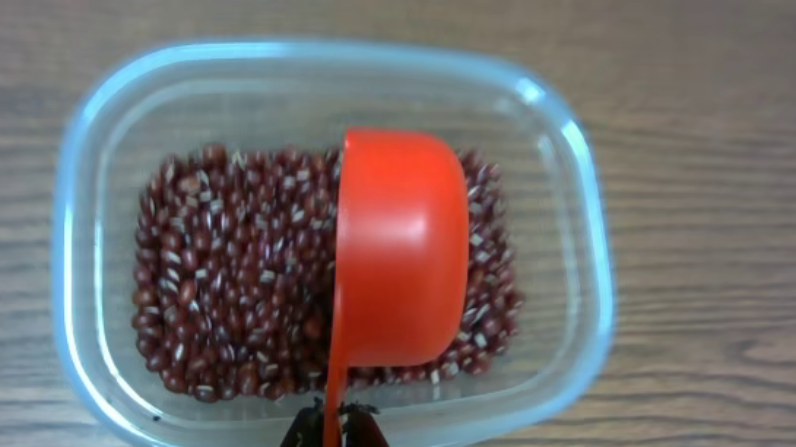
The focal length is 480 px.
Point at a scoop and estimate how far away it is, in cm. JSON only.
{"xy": [400, 272], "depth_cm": 9.5}
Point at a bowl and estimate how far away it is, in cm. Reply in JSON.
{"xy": [244, 79], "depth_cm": 14.0}
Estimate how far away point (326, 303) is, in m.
0.156
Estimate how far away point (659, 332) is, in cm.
23.4
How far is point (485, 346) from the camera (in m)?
0.171
